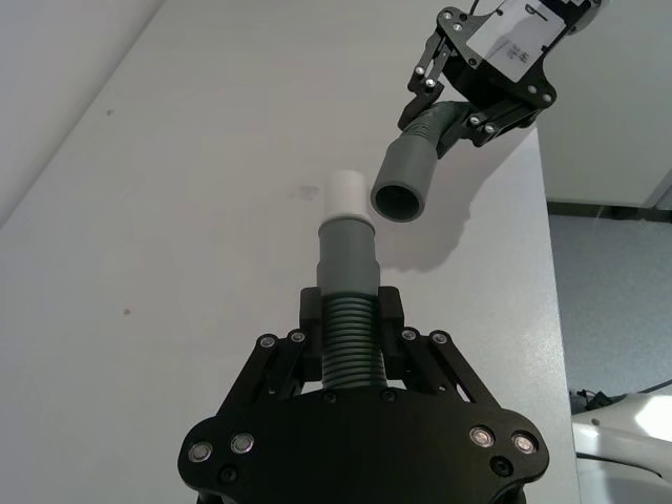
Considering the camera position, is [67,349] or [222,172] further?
[222,172]

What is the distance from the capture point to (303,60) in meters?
0.54

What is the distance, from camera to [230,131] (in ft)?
1.49

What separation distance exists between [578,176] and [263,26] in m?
0.89

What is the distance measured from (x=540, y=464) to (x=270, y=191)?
33.5 centimetres

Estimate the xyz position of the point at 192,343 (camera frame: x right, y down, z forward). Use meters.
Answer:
(-0.102, 0.064, 0.295)

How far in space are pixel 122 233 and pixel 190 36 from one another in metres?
0.39

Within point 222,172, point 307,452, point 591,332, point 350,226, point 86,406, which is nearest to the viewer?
point 307,452

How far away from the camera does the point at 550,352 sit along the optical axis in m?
0.29

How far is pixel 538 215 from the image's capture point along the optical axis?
363 mm

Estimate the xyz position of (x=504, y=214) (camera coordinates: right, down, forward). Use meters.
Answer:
(0.150, -0.035, 0.365)

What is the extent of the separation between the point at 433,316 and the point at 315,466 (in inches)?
8.71

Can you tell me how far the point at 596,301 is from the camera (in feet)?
3.39

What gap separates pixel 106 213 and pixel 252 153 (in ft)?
0.49

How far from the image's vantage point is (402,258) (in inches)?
13.22

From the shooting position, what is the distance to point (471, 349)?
0.29 metres

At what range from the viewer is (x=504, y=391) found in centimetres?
27.0

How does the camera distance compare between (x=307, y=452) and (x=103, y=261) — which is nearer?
(x=307, y=452)

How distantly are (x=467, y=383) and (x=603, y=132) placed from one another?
106.4 cm

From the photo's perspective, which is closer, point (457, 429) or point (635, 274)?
point (457, 429)

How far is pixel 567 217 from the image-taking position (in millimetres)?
1206

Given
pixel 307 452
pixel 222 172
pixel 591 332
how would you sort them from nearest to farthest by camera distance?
pixel 307 452, pixel 222 172, pixel 591 332

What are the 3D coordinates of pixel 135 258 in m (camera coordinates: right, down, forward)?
(-0.166, 0.004, 0.342)
